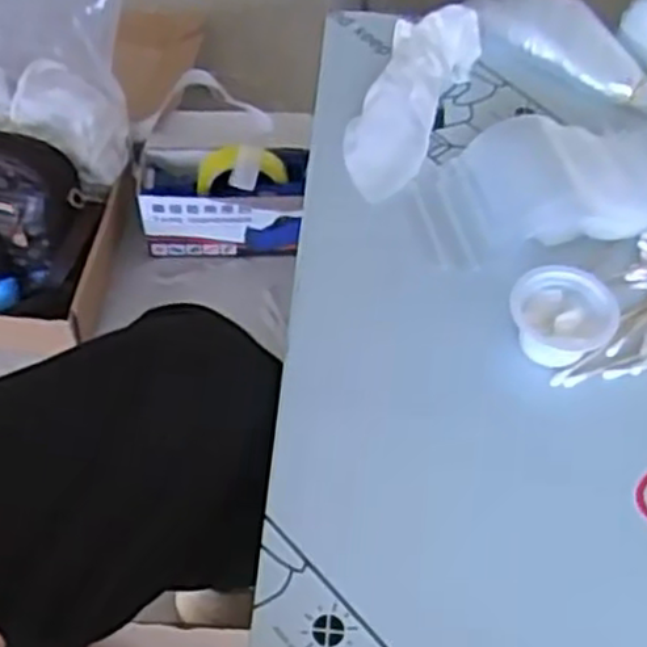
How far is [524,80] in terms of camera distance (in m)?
0.596

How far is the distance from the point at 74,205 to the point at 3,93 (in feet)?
0.552

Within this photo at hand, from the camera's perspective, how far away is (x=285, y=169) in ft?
3.424

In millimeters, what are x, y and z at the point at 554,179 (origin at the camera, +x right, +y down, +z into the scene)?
(131, -81, 513)

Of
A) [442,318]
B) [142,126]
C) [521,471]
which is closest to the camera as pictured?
[521,471]

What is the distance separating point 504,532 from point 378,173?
22.8 centimetres

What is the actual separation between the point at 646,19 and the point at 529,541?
366 millimetres

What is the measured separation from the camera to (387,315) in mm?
487

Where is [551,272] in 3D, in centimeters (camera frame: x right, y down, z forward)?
(11.9, -2.6, 46.8)

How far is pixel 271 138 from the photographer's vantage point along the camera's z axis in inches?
42.06

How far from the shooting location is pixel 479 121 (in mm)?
575

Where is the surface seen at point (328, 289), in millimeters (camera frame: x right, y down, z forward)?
(3, -18, 498)

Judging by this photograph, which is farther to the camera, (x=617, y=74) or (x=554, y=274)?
(x=617, y=74)

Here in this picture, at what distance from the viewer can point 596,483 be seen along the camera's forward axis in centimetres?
43.0

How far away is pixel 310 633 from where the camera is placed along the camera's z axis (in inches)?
15.08

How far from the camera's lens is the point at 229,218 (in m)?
1.055

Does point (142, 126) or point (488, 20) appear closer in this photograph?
point (488, 20)

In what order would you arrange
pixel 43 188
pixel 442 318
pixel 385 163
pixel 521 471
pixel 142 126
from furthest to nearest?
pixel 142 126, pixel 43 188, pixel 385 163, pixel 442 318, pixel 521 471

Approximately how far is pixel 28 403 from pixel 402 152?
26.0 centimetres

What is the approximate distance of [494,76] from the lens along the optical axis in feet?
1.961

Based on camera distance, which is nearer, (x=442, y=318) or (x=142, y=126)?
(x=442, y=318)

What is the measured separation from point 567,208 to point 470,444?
0.476 feet

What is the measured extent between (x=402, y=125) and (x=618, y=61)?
15.6cm
